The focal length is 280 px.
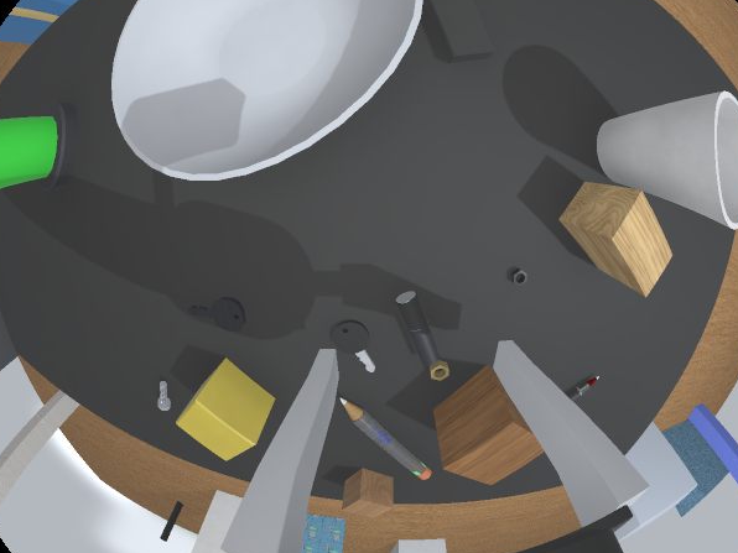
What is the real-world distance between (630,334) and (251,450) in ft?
1.32

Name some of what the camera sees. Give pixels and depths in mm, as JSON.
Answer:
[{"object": "cup", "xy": [655, 163], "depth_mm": 82}, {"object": "nut", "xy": [440, 372], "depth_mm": 194}, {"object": "block", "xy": [619, 234], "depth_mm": 101}, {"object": "cube", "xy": [483, 431], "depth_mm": 152}, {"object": "key", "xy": [353, 340], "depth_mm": 186}, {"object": "marker", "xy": [385, 439], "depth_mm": 209}]

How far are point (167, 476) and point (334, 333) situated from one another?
2761 mm

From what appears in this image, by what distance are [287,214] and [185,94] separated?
0.11 metres

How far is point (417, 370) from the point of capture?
0.644ft

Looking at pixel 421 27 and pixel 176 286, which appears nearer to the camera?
pixel 421 27

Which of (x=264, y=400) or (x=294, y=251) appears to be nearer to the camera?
(x=294, y=251)

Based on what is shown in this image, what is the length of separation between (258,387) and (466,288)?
17.7 cm

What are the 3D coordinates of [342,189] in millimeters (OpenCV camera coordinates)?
(-15, -49, 156)

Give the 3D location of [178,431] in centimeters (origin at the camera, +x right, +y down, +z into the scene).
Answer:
(-23.3, 18.6, 25.5)

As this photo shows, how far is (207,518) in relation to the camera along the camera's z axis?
4.028ft

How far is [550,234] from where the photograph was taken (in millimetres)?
156

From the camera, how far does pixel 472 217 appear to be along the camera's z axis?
157mm

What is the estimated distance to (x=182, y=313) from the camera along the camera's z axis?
0.630ft

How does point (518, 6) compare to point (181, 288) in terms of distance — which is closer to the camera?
point (518, 6)

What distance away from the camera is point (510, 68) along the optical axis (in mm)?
122

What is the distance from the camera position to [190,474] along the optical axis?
4.758ft

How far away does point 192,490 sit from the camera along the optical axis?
1.58 m
